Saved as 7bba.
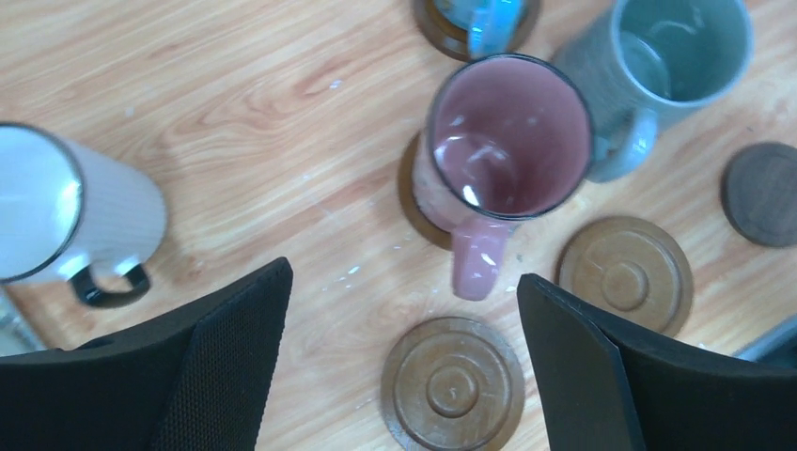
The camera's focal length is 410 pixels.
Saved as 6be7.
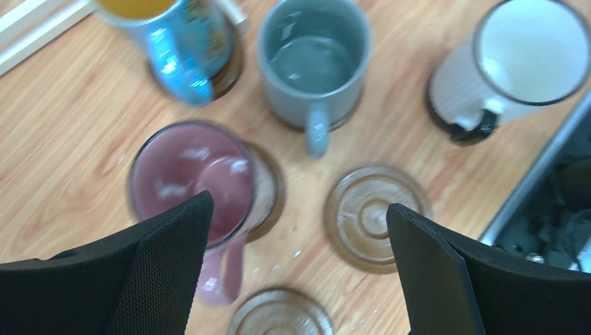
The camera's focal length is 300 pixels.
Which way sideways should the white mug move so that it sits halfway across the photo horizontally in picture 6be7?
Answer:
left
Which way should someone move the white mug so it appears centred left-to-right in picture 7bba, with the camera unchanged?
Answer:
right
